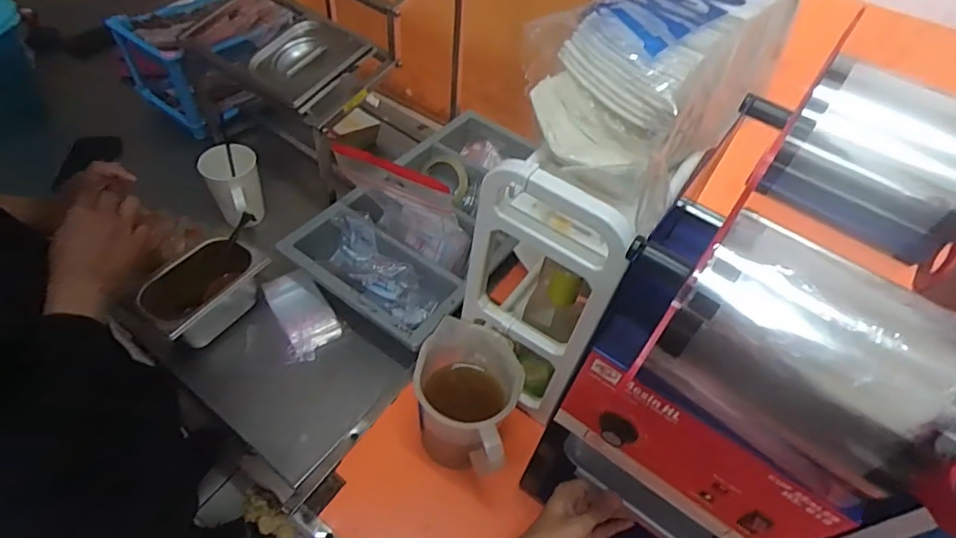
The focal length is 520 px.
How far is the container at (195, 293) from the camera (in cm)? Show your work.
Edge pixels: (158, 329), (254, 247)
Actual size ≈ 18.8 cm
Size in the image = √((254 - 158)² + (329 - 247)²) = 126 px
Depth = focal length · actual size / size in the image = 520 · 18.8 / 126 = 77.6 cm
